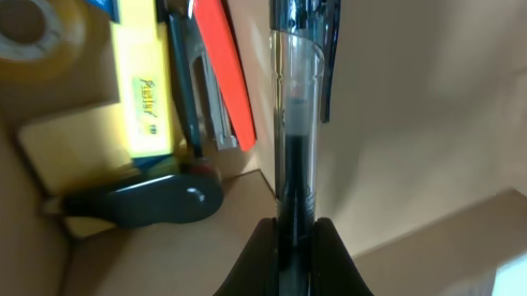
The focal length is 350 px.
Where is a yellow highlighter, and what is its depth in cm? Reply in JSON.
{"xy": [137, 18], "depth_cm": 15.9}
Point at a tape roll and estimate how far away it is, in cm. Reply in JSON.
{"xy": [18, 49], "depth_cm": 16.2}
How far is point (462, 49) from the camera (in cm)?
14.6
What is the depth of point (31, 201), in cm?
18.2
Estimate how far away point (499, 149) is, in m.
0.187
